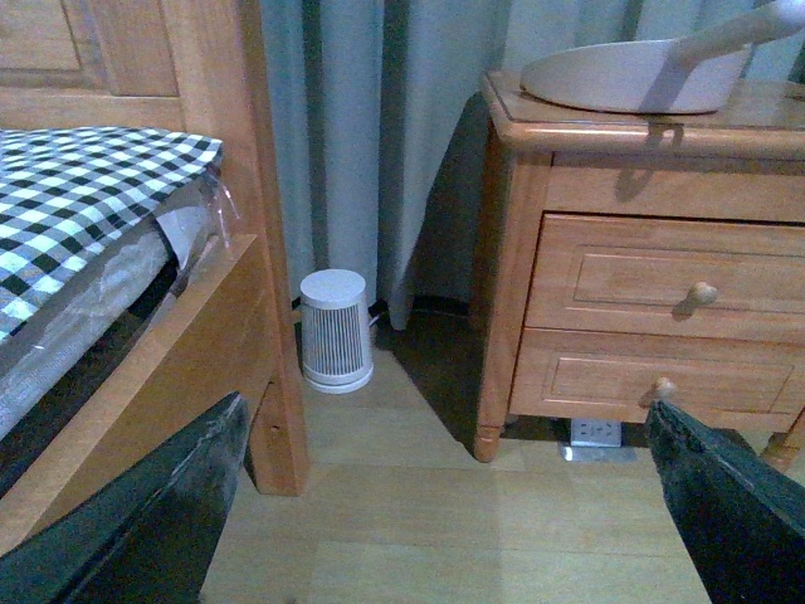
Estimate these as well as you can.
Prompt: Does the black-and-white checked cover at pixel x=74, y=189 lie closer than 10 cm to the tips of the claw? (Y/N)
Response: N

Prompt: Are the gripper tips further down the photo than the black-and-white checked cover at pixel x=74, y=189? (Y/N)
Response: Y

